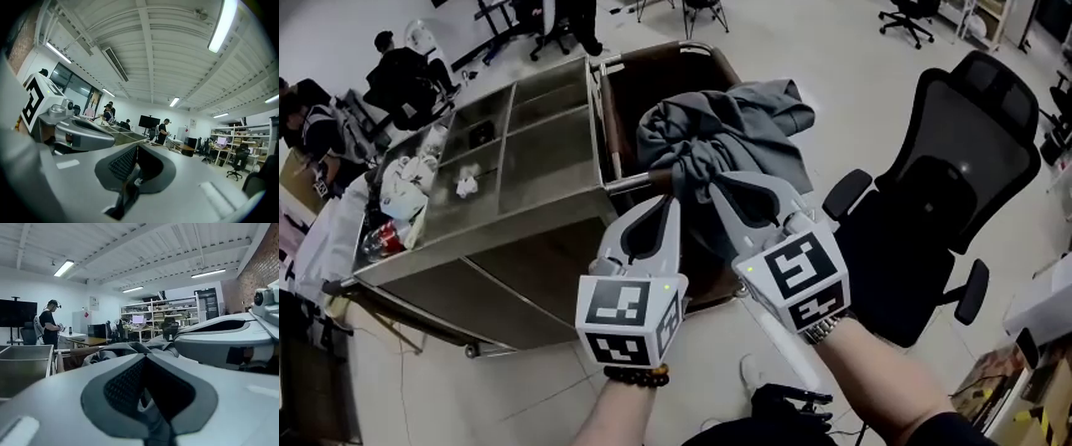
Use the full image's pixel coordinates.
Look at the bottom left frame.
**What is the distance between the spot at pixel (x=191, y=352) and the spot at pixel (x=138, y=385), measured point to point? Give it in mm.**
approximately 66 mm

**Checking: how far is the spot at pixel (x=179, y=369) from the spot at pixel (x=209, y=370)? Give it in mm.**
approximately 20 mm

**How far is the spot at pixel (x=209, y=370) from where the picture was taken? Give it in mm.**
approximately 69 mm

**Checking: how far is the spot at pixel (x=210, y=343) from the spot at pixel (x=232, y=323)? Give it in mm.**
approximately 66 mm

